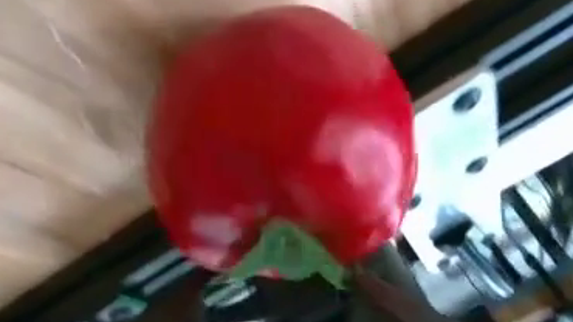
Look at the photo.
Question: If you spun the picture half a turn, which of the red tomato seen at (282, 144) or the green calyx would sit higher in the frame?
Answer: the green calyx

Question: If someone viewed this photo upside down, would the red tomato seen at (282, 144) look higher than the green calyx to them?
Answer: no

